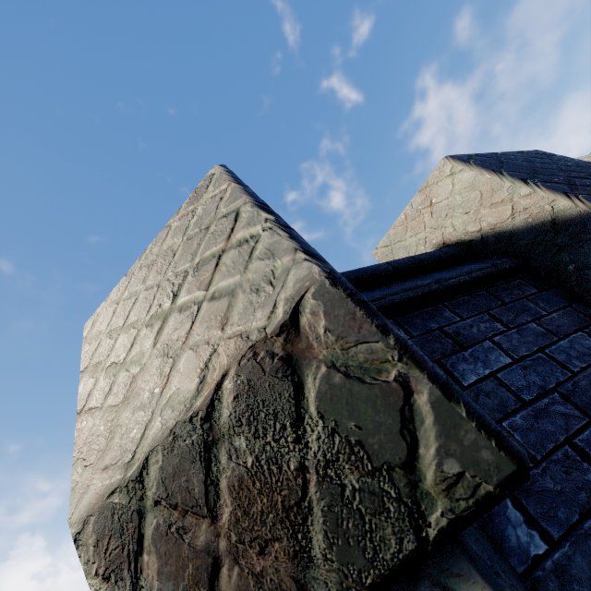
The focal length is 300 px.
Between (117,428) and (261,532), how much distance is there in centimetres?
70

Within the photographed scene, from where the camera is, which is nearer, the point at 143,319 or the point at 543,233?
the point at 143,319

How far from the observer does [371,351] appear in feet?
2.56

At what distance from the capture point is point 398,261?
81.4 inches

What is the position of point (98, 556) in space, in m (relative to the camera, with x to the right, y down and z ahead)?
(-0.68, 0.90, 1.02)

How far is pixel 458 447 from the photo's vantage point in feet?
2.22

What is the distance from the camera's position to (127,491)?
1011 mm

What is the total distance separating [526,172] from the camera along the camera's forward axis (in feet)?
6.99

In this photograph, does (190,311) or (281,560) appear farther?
(190,311)

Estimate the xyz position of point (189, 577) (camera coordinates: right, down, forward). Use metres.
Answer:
(-0.31, 0.84, 0.88)

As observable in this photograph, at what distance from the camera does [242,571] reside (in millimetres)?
819

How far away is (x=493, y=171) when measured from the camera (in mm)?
2115

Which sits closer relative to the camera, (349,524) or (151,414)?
(349,524)

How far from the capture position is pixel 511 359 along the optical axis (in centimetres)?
139

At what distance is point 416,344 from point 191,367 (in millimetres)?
1025

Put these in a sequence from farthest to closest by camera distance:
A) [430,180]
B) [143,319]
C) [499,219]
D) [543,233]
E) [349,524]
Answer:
[430,180] > [499,219] > [543,233] > [143,319] > [349,524]

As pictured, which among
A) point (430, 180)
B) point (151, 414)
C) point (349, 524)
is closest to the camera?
point (349, 524)

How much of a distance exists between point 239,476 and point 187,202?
4.57ft

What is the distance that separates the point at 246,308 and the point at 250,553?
691 millimetres

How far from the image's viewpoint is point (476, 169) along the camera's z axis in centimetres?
220

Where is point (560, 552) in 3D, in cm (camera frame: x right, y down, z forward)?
(74, 72, 83)

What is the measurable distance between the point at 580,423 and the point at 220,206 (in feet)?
5.75

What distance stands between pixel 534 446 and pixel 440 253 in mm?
1434
